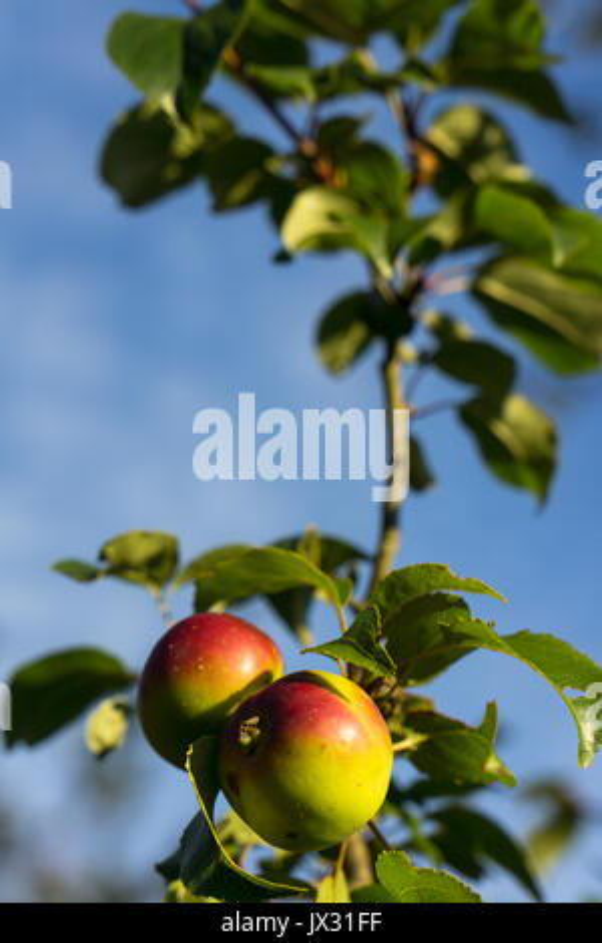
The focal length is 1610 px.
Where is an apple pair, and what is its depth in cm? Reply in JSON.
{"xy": [267, 731], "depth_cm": 51.0}
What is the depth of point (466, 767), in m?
0.568
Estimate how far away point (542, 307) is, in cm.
75.8
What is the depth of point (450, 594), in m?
0.522
